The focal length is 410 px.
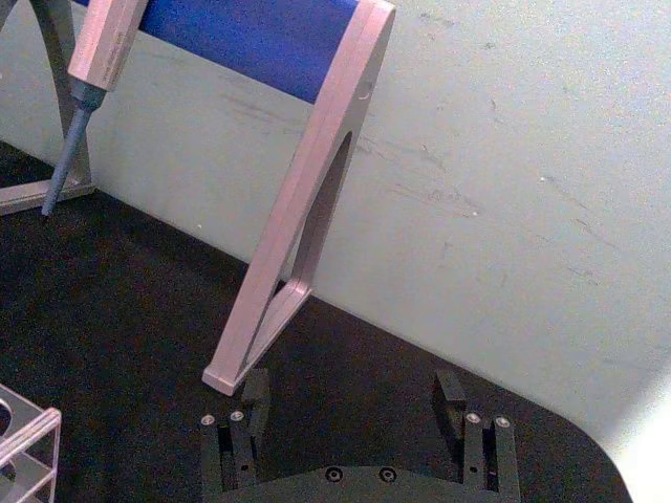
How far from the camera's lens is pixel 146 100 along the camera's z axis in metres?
0.442

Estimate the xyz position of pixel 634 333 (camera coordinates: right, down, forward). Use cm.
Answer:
(28.0, 7.6, 37.9)

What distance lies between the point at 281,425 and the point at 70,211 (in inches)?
12.80

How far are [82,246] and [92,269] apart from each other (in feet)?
0.130

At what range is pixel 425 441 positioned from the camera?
1.073 ft

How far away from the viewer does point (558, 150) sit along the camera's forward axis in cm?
34.7

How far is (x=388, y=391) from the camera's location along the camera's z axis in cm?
36.3

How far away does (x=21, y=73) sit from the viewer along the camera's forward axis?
0.481 meters

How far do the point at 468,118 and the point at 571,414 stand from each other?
12.52 inches

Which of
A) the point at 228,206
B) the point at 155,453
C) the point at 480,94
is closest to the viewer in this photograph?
the point at 155,453

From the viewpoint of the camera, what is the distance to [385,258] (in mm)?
421

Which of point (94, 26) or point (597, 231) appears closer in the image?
point (94, 26)

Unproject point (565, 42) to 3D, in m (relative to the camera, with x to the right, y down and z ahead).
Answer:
(0.182, -0.164, 0.320)

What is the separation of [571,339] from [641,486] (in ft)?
0.600

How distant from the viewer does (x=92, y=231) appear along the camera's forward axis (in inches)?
16.42

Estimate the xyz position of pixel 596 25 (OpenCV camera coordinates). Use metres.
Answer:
(0.200, -0.173, 0.312)

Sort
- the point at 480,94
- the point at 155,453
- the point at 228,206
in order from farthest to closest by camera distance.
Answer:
1. the point at 228,206
2. the point at 480,94
3. the point at 155,453

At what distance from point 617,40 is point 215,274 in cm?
40.2

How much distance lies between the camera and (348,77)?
25.0 centimetres

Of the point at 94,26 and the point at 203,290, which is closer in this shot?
the point at 94,26

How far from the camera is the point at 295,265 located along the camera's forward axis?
0.412m

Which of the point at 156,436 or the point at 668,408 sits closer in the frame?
the point at 156,436

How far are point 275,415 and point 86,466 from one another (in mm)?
119
